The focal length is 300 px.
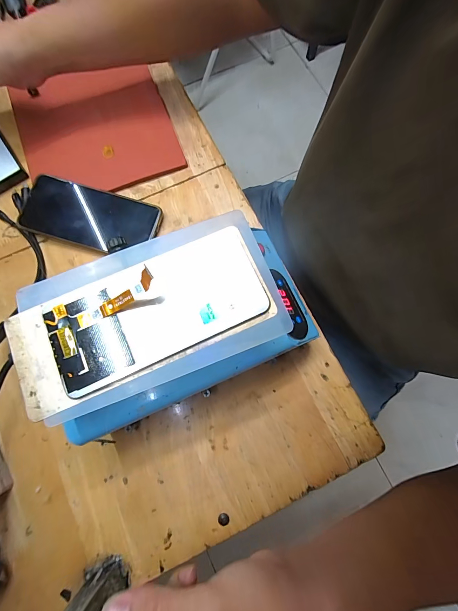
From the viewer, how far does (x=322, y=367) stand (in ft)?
1.13

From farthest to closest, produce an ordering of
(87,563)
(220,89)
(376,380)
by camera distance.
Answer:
(220,89)
(376,380)
(87,563)

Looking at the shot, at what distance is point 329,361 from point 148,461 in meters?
0.23

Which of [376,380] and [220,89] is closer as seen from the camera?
[376,380]

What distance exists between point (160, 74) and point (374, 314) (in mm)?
443

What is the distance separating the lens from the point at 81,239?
37.3cm

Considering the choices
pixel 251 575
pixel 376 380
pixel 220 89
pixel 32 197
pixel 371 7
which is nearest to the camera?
pixel 251 575

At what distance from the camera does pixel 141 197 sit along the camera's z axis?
1.313ft

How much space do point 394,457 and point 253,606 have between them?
3.168ft

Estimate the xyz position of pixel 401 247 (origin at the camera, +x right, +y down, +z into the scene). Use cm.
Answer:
(17.0, -5.7, 29.7)

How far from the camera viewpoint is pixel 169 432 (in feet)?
1.09

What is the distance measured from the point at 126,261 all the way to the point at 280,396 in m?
0.22

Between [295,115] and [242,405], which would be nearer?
[242,405]

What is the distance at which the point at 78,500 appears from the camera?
313mm

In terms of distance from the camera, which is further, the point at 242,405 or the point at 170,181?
the point at 170,181

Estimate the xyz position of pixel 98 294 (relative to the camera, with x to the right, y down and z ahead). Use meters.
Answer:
(-0.097, -0.008, 0.223)

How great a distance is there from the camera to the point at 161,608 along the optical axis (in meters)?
0.17

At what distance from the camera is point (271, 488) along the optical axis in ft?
1.03

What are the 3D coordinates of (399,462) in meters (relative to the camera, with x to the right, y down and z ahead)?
(0.523, 0.482, 0.925)

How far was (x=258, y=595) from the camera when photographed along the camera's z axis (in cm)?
17.5

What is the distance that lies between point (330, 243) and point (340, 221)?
0.04m

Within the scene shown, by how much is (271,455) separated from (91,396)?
20.8cm

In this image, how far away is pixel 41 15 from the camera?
0.31 m
